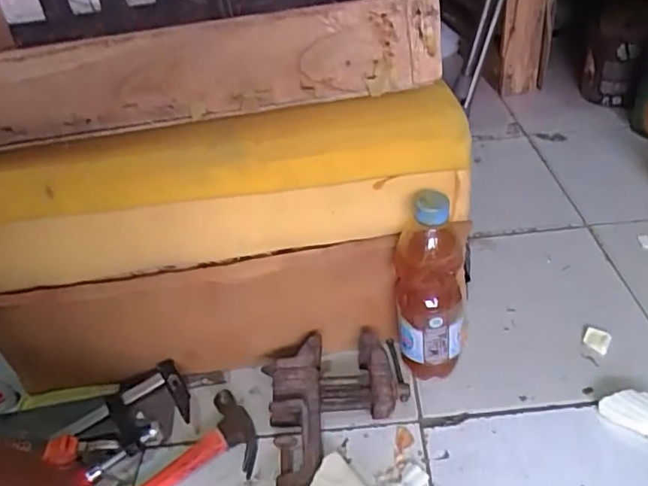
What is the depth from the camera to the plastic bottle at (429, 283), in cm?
60.0
